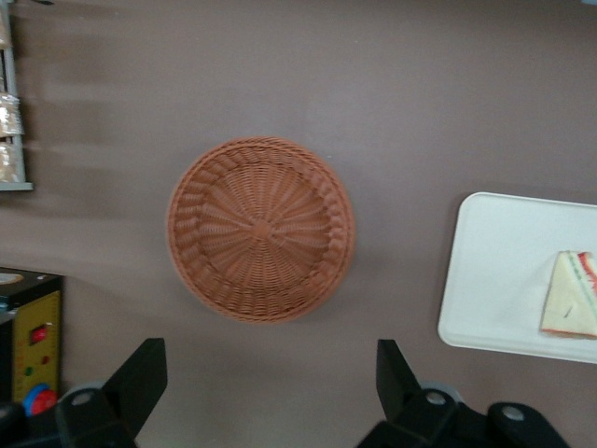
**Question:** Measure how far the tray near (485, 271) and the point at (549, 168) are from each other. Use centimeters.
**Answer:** 19.3 cm

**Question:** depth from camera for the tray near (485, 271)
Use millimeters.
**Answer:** 604 mm

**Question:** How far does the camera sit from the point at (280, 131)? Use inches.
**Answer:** 23.2 in

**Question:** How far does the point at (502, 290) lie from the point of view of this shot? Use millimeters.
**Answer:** 607 mm

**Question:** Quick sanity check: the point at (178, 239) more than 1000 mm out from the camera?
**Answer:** no

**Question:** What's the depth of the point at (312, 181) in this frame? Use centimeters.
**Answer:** 57.7 cm

